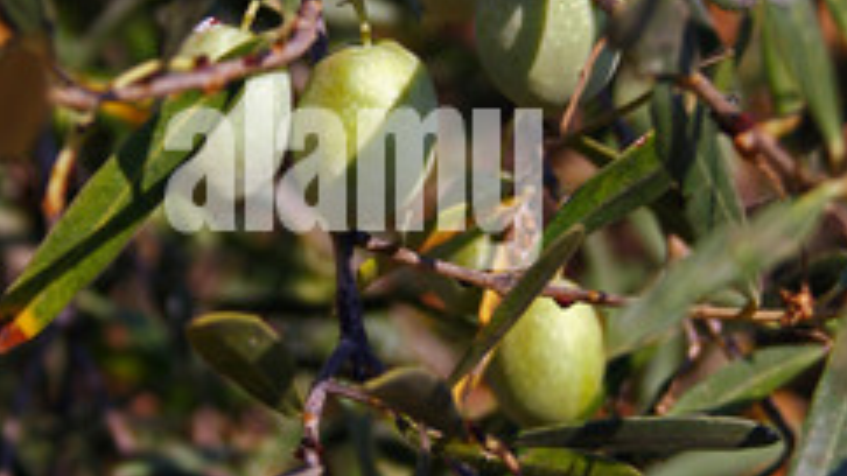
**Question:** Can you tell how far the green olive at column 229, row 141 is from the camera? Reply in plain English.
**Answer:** The estimated depth of the green olive at column 229, row 141 from the camera is 31.3 cm.

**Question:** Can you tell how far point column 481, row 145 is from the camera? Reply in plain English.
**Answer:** The estimated depth of point column 481, row 145 from the camera is 34.4 cm.

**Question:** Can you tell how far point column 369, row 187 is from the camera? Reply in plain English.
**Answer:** The estimated depth of point column 369, row 187 from the camera is 32.0 cm.

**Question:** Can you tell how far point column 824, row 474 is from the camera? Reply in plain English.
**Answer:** The estimated depth of point column 824, row 474 from the camera is 31.0 cm.

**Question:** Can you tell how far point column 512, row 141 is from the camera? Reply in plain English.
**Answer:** The estimated depth of point column 512, row 141 from the camera is 35.1 cm.

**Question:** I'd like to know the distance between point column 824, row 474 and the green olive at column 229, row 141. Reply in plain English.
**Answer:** The actual distance between point column 824, row 474 and the green olive at column 229, row 141 is close to 8.3 cm.

